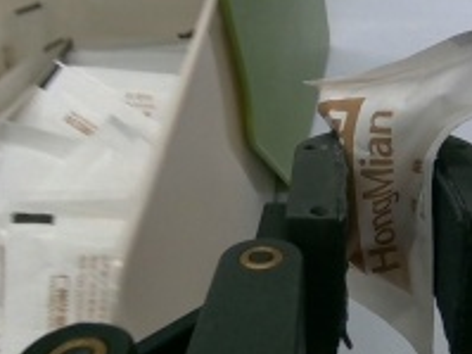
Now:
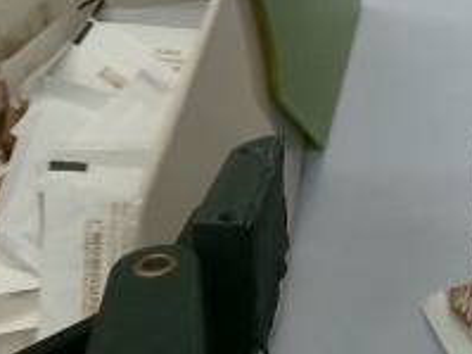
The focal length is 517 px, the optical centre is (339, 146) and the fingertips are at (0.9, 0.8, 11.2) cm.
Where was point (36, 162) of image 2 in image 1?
out of view
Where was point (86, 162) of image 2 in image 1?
[53, 213]
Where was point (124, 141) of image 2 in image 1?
[93, 190]
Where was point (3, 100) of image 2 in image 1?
out of view
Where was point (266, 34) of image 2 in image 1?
[241, 78]
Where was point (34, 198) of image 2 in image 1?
out of view
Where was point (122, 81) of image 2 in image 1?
[90, 127]
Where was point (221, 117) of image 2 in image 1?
[199, 163]
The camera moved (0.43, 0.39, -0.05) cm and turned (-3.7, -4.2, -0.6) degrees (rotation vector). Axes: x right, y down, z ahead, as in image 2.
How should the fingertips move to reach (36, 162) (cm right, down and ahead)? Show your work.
Match in image 1: out of view, so can't triangulate
Estimated depth ≈ 16.1 cm
Right of the camera = (x - centre x) * depth / focal length = (36 - 339) * 16.1 / 517 = -9.4 cm
Down from the camera = (y - centre y) * depth / focal length = (162 - 146) * 16.1 / 517 = 0.5 cm
Offset = (right, down, depth) - fingertips = (-9.4, 0.5, 16.1) - (0.9, 0.8, 11.2) = (-10.3, -0.3, 4.9) cm
Between the fingers? no
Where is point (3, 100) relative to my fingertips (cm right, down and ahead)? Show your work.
Match in image 1: out of view, so can't triangulate
Estimated depth ≈ 20.0 cm
Right of the camera = (x - centre x) * depth / focal length = (3 - 339) * 20.0 / 517 = -13.0 cm
Down from the camera = (y - centre y) * depth / focal length = (100 - 146) * 20.0 / 517 = -1.8 cm
Offset = (right, down, depth) - fingertips = (-13.0, -1.8, 20.0) - (0.9, 0.8, 11.2) = (-13.9, -2.6, 8.8) cm
Between the fingers? no
